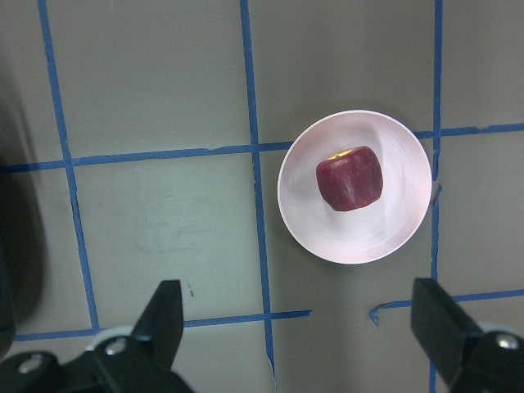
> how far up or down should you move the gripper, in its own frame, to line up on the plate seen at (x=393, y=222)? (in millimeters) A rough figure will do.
70 millimeters down.
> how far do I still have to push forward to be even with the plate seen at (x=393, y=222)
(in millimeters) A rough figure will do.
Approx. 350 millimeters.
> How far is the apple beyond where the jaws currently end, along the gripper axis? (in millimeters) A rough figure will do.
Approx. 273 millimeters.
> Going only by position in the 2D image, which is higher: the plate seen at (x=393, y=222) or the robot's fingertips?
The plate seen at (x=393, y=222).
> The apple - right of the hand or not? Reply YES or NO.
YES.
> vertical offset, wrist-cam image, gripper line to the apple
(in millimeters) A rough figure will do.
3 millimeters up.
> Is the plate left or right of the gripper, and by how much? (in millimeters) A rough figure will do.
147 millimeters to the right.
